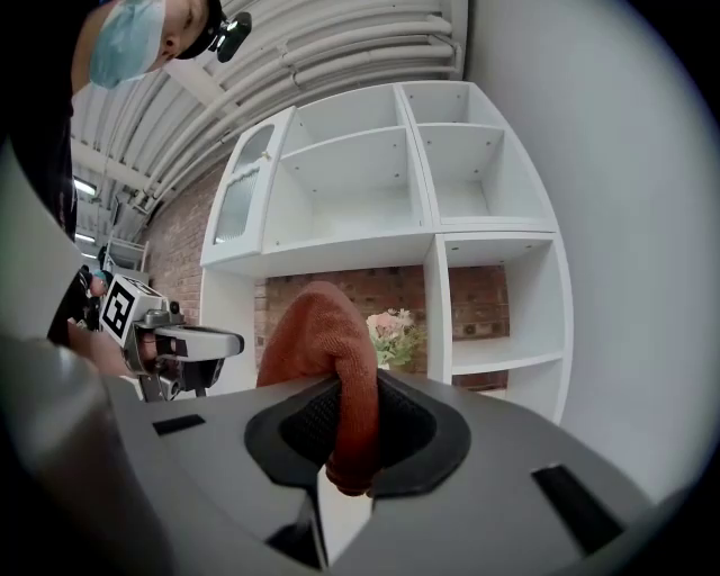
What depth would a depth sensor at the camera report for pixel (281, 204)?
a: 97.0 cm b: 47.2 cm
b: 47.2 cm
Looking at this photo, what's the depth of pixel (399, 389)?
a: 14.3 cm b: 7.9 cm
b: 7.9 cm
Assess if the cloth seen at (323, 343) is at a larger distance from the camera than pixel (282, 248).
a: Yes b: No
b: No
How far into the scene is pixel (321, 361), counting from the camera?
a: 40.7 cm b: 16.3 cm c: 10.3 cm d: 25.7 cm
c: 10.3 cm
